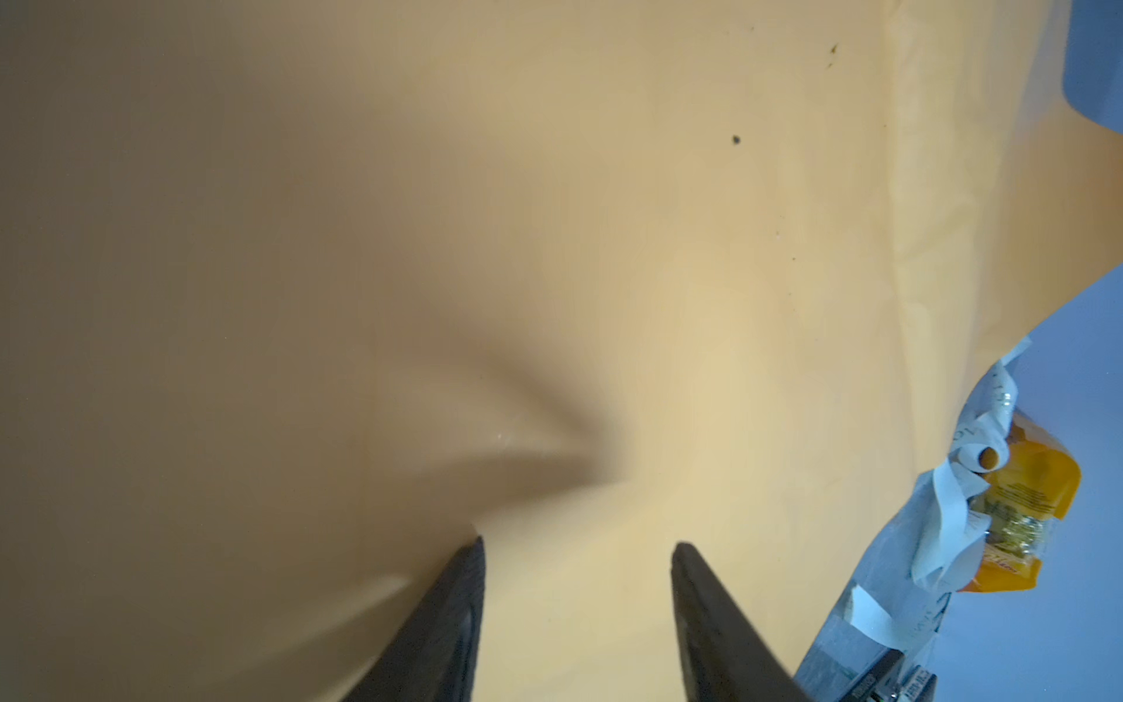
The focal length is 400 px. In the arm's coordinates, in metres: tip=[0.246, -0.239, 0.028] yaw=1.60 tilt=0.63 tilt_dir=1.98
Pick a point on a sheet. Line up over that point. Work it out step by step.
Sheet: pixel (547, 243)
Spot straight below the gripper: (535, 539)
Offset right in the picture ≈ 0.003 m
Offset up in the picture ≈ 0.071 m
Picture right, in the arm's axes = (cos(yaw), sin(yaw)) = (cos(1.60), sin(1.60)) = (-0.029, 1.000)
Picture up, in the arm's axes = (-sin(yaw), cos(yaw)) = (-1.000, -0.029)
Move = offset right × picture right + offset up × picture up = 0.003 × (-0.029, 1.000) + 0.071 × (-1.000, -0.029) = (-0.071, 0.001) m
New position = tip + move = (0.246, -0.239) + (-0.071, 0.001) = (0.175, -0.238) m
Length of the move = √((-0.071)² + 0.001²) = 0.071 m
Lined up before moving (within 0.02 m)? 0.071 ≥ 0.02, so no
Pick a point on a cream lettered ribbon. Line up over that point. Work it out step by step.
Cream lettered ribbon: pixel (954, 505)
Spot straight below the gripper: (535, 539)
Offset right in the picture ≈ 0.397 m
Offset up in the picture ≈ -0.136 m (measured parallel to the ground, though from here the point appears above the landing spot)
Picture right, in the arm's axes = (cos(yaw), sin(yaw)) = (cos(1.60), sin(1.60)) = (-0.029, 1.000)
Picture up, in the arm's axes = (-sin(yaw), cos(yaw)) = (-1.000, -0.029)
Move = offset right × picture right + offset up × picture up = 0.397 × (-0.029, 1.000) + (-0.136) × (-1.000, -0.029) = (0.124, 0.401) m
New position = tip + move = (0.246, -0.239) + (0.124, 0.401) = (0.370, 0.162) m
Length of the move = √(0.124² + 0.401²) = 0.420 m
Lined up before moving (within 0.02 m)? 0.420 ≥ 0.02, so no
